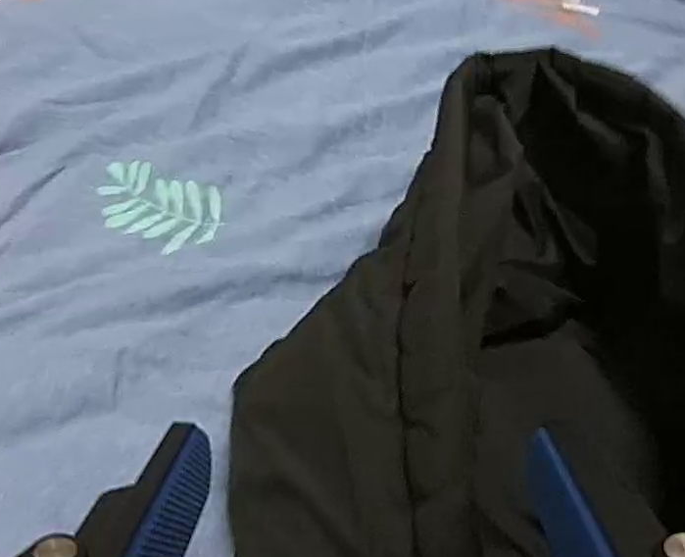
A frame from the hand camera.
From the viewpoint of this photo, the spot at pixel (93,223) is 12.8 inches away.
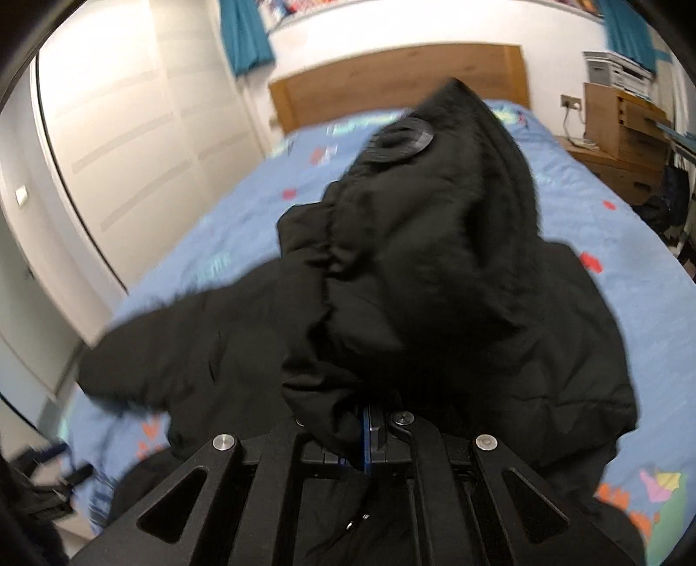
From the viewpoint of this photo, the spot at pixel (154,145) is 33.6 inches away.
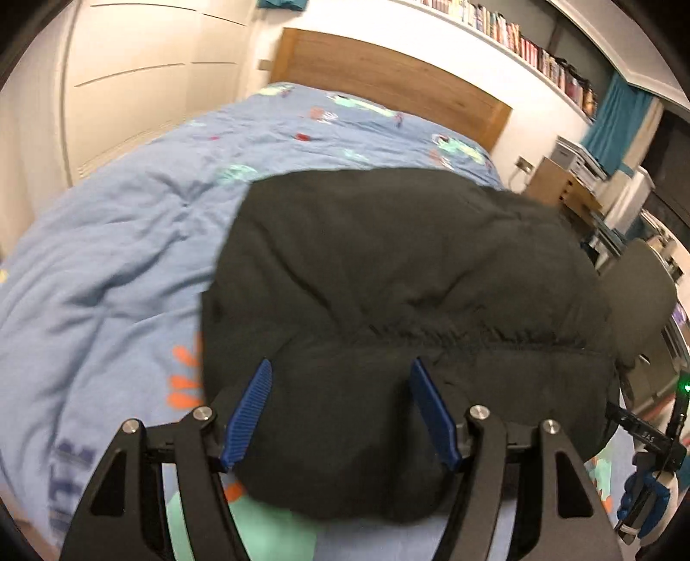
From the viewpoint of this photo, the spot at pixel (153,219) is 11.8 inches away.
